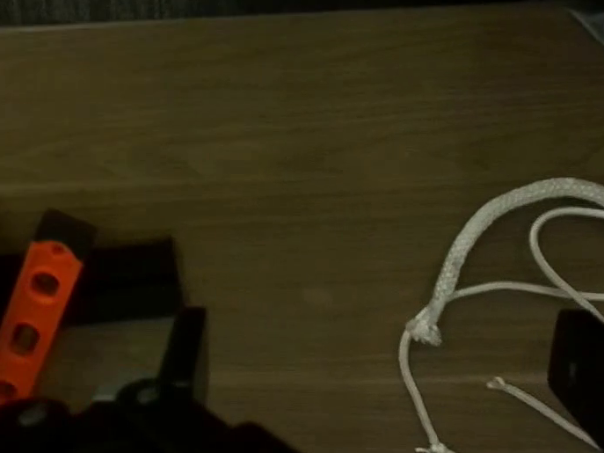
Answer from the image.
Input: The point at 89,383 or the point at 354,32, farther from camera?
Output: point at 89,383
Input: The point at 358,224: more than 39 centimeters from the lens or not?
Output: Yes
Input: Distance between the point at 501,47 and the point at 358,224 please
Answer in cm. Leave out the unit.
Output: 16.4
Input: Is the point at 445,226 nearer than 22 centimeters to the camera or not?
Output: No
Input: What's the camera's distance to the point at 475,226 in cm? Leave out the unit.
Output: 50.5
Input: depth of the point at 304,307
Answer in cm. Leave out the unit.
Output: 53.1
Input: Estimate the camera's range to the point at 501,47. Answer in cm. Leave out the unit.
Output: 47.5
